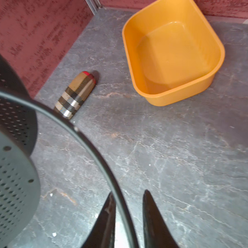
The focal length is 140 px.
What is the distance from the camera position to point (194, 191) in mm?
236

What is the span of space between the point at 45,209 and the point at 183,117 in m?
0.38

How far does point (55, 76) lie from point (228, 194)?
1.926 ft

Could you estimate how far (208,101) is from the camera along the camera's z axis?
271 millimetres

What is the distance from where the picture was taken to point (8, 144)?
0.07 metres

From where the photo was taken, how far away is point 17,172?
0.262ft

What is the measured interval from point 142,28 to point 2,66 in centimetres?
36.8

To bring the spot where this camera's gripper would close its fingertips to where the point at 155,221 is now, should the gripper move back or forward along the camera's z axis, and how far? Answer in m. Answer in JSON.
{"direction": "back", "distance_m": 0.028}

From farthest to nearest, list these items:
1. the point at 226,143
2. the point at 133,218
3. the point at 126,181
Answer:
1. the point at 126,181
2. the point at 133,218
3. the point at 226,143

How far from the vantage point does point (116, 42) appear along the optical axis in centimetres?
44.7

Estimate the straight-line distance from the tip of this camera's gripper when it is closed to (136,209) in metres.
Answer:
0.20

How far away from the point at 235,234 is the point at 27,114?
0.30m

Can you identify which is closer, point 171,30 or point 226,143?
point 226,143

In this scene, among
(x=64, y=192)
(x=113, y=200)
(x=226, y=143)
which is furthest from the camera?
(x=64, y=192)

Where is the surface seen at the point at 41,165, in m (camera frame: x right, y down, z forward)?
(-0.235, 0.109, 0.408)

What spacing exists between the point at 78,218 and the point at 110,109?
241mm

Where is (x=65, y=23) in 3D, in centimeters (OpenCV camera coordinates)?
(-23.5, -38.1, 55.9)

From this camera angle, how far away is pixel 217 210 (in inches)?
8.50

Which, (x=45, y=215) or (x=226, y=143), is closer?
(x=226, y=143)

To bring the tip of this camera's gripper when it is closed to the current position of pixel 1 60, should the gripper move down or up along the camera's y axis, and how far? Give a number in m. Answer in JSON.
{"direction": "up", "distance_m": 0.089}

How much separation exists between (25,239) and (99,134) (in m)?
0.29

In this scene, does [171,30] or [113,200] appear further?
[171,30]

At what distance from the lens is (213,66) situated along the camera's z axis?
26.1 cm

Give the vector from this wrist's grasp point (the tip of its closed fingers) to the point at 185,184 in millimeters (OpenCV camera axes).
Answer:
(106, 52, 149)

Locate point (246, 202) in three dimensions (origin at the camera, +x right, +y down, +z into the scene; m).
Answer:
(0.181, 0.108, 0.205)

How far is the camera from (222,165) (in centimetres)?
23.1

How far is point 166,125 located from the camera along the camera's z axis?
11.49 inches
